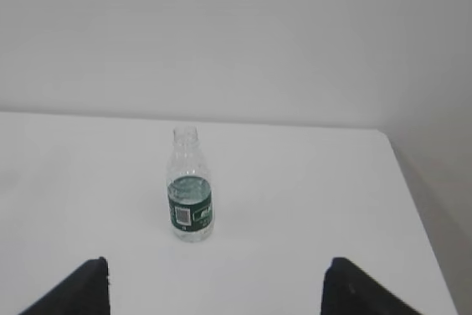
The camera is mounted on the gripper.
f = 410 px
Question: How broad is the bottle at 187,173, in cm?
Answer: ~5.4 cm

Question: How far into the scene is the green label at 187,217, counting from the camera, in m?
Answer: ~0.541 m

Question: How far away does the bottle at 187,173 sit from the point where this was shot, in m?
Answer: ~0.518 m

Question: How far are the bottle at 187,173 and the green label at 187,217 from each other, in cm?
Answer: ~6.1 cm

